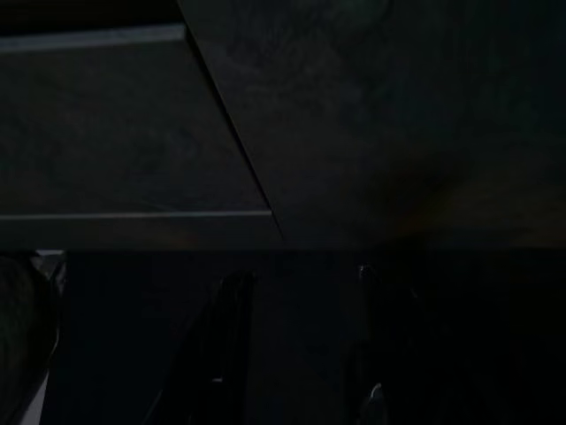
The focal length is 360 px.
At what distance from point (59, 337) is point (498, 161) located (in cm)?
75.7

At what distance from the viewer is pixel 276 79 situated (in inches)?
6.27

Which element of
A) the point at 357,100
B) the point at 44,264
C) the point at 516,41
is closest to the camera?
the point at 516,41

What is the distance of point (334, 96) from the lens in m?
0.169

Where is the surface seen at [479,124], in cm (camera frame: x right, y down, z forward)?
(10.0, -4.6, 18.5)

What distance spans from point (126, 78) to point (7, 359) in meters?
0.679

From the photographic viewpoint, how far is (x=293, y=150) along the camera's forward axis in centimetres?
22.3

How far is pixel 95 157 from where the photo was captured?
24.7cm

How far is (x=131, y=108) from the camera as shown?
0.189 m

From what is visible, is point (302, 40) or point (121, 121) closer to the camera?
point (302, 40)

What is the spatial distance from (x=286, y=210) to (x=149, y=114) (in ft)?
0.575

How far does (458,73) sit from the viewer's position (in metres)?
0.150

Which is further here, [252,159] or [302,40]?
[252,159]

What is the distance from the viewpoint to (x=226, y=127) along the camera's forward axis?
0.203 meters

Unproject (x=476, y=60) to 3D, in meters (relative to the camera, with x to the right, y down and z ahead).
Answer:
(0.075, -0.061, 0.142)

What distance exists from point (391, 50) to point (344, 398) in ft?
1.892

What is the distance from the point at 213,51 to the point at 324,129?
0.075 metres

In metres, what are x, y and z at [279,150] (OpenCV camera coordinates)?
(-0.005, -0.038, 0.225)

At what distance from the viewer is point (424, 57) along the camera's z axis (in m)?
0.143

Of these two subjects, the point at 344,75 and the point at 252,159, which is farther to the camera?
the point at 252,159

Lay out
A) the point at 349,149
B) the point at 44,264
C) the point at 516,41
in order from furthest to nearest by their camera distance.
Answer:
the point at 44,264, the point at 349,149, the point at 516,41

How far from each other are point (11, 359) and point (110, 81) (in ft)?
2.219

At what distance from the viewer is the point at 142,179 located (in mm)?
282
